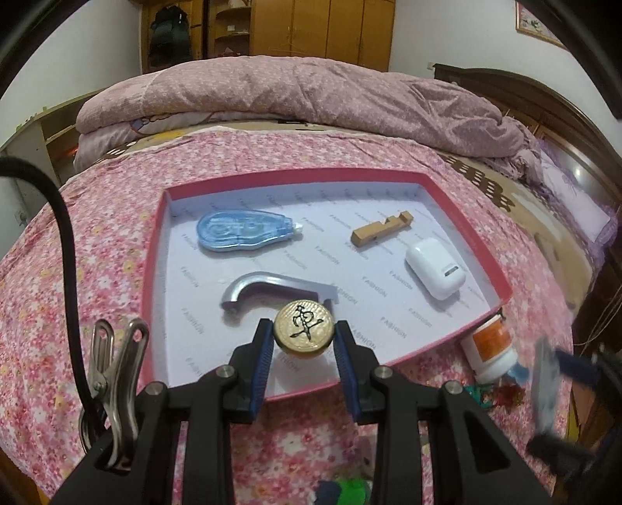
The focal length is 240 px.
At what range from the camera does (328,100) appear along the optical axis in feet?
1.723

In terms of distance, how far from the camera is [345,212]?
0.225 m

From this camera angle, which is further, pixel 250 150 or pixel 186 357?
pixel 250 150

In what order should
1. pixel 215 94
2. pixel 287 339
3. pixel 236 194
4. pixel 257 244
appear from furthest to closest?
pixel 215 94 > pixel 236 194 > pixel 257 244 > pixel 287 339

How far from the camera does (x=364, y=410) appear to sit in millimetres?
65

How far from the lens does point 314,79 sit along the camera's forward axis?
0.523 m

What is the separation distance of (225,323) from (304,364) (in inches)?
2.24

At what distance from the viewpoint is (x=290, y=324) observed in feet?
0.381

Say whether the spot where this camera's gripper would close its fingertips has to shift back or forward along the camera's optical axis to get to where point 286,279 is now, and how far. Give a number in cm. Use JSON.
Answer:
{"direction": "forward", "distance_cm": 2.1}

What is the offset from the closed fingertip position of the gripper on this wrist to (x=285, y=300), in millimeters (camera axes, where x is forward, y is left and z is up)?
(30, 11, 11)

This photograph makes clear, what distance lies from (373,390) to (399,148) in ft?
1.618

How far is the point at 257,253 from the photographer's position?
0.183 metres

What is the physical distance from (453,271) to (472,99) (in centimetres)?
73.9

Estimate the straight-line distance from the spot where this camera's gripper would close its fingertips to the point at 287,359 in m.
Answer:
0.025

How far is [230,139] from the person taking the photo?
355 mm

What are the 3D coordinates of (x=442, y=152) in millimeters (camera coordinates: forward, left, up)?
(536, -402, 322)

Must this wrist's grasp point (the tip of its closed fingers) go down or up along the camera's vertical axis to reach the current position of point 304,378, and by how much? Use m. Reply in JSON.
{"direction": "down", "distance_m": 0.033}

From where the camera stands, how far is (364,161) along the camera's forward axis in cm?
34.9

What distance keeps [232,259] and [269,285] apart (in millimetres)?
45

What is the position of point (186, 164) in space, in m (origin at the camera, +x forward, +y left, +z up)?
(0.290, 0.164, 0.144)

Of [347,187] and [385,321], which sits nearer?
[385,321]

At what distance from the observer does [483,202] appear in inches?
12.53

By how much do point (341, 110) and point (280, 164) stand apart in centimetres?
38.7

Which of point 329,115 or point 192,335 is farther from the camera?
point 329,115

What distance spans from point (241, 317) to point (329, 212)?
0.422 ft

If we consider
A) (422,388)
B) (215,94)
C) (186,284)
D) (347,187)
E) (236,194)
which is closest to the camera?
(422,388)

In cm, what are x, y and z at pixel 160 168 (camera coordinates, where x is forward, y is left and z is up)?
(29.1, 21.0, 14.5)
